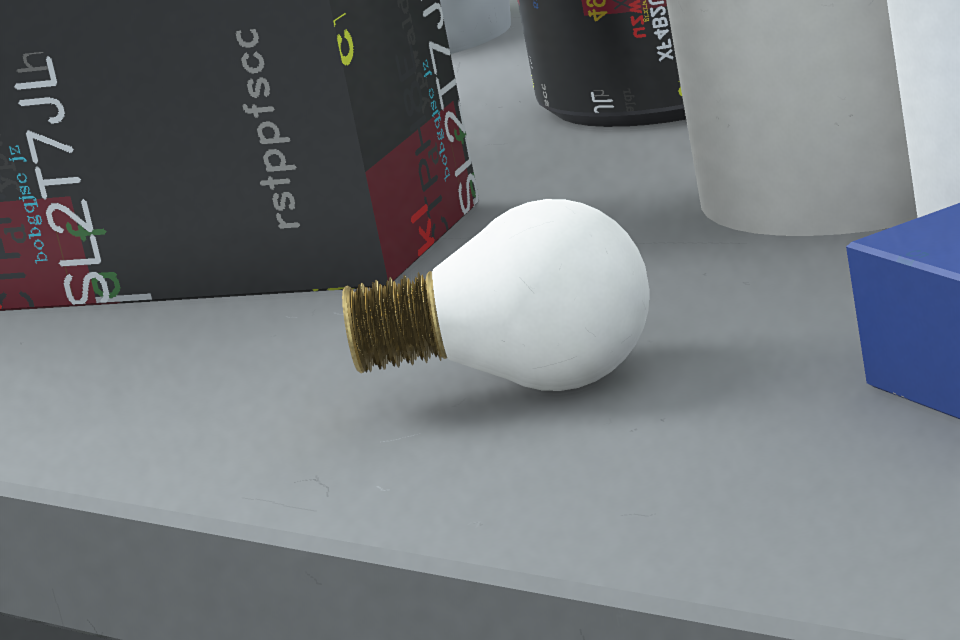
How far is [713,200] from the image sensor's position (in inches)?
22.05

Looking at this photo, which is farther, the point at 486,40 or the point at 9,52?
the point at 486,40

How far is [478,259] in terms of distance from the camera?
471mm

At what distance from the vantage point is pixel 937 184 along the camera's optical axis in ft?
1.623

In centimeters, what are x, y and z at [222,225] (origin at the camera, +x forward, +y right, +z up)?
(57.1, -5.6, 2.1)

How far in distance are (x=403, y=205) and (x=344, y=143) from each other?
25 mm

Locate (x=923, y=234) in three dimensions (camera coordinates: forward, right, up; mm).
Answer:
(443, 75, 14)

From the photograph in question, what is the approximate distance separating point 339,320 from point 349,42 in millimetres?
58

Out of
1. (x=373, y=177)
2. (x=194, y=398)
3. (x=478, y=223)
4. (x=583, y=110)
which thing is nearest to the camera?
(x=194, y=398)

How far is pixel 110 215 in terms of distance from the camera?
1.905 feet

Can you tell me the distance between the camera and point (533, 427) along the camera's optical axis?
18.43 inches

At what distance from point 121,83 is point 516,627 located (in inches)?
7.96

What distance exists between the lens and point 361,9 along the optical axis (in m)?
0.556

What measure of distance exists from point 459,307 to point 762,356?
5.7cm

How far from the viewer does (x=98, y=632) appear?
1.601ft

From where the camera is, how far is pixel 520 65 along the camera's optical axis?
73.6 centimetres

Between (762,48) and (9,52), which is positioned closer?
(762,48)
